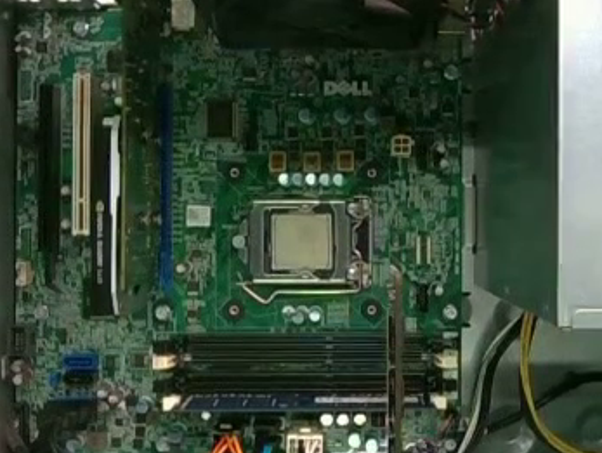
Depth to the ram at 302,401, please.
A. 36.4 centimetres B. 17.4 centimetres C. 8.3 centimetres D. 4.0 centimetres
A
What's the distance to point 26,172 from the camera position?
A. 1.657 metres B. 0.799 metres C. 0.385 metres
C
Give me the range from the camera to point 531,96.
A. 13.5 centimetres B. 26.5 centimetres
B
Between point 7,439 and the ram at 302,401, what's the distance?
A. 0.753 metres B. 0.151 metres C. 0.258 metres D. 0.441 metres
B
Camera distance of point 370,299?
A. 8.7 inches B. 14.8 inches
B
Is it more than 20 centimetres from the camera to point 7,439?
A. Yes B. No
A
